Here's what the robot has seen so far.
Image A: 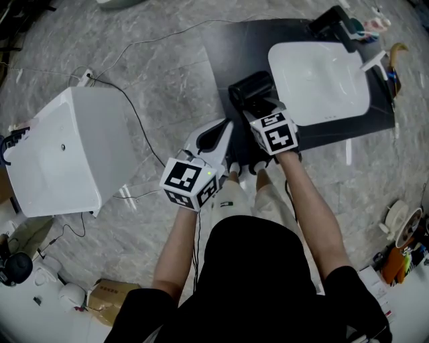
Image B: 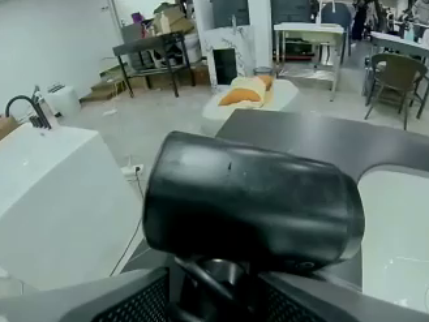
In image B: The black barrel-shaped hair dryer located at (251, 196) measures 6.2 cm across.
